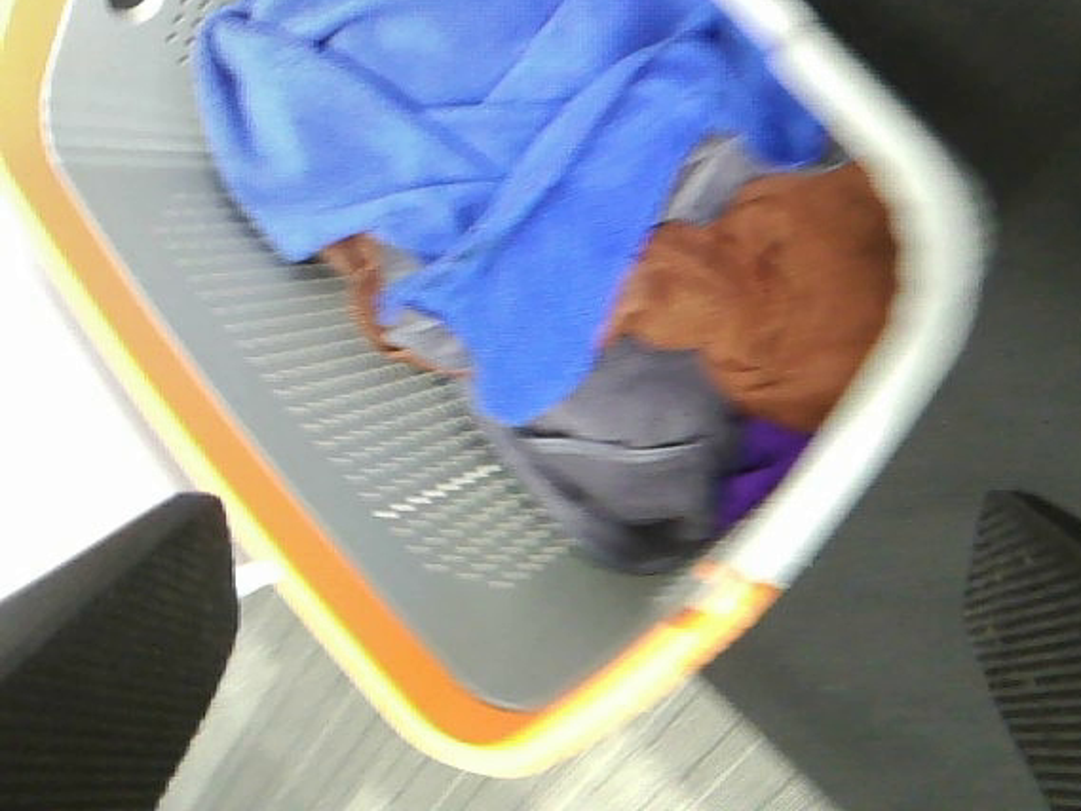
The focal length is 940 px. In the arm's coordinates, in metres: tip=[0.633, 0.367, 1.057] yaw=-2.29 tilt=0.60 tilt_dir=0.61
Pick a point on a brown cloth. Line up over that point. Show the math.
Brown cloth: at (779, 289)
Going straight down, the gripper lands at: (918, 332)
Gap right in the picture ≈ -0.081 m
Gap up in the picture ≈ -0.017 m (measured parallel to the ground, though from here the point appears above the landing spot)
Picture right, in the arm's axes = (cos(yaw), sin(yaw)) = (cos(-2.29), sin(-2.29)) = (-0.659, -0.752)
Picture up, in the arm's axes = (-sin(yaw), cos(yaw)) = (0.752, -0.659)
Move = gap right · picture right + gap up · picture up = -0.081 · (-0.659, -0.752) + (-0.017) · (0.752, -0.659) = (0.041, 0.072) m
New position = tip + move = (0.633, 0.367) + (0.041, 0.072) = (0.674, 0.439) m
Length of the move = √(0.041² + 0.072²) = 0.083 m
Lined up to begin with (within 0.02 m)? 0.083 ≥ 0.02, so no
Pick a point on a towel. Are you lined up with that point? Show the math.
Towel: at (477, 149)
Going straight down, the gripper lands at: (918, 332)
Gap right in the picture ≈ -0.218 m
Gap up in the picture ≈ 0.034 m
Picture right, in the arm's axes = (cos(yaw), sin(yaw)) = (cos(-2.29), sin(-2.29)) = (-0.659, -0.752)
Picture up, in the arm's axes = (-sin(yaw), cos(yaw)) = (0.752, -0.659)
Move = gap right · picture right + gap up · picture up = -0.218 · (-0.659, -0.752) + 0.034 · (0.752, -0.659) = (0.169, 0.142) m
New position = tip + move = (0.633, 0.367) + (0.169, 0.142) = (0.802, 0.509) m
Length of the move = √(0.169² + 0.142²) = 0.221 m
Lined up (within 0.02 m)? 0.221 ≥ 0.02, so no
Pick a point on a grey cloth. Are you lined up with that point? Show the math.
Grey cloth: at (627, 451)
Going straight down, the gripper lands at: (918, 332)
Gap right in the picture ≈ -0.142 m
Gap up in the picture ≈ -0.097 m
Picture right, in the arm's axes = (cos(yaw), sin(yaw)) = (cos(-2.29), sin(-2.29)) = (-0.659, -0.752)
Picture up, in the arm's axes = (-sin(yaw), cos(yaw)) = (0.752, -0.659)
Move = gap right · picture right + gap up · picture up = -0.142 · (-0.659, -0.752) + (-0.097) · (0.752, -0.659) = (0.021, 0.171) m
New position = tip + move = (0.633, 0.367) + (0.021, 0.171) = (0.654, 0.538) m
Length of the move = √(0.021² + 0.171²) = 0.172 m
Lined up (within 0.02 m)? 0.172 ≥ 0.02, so no
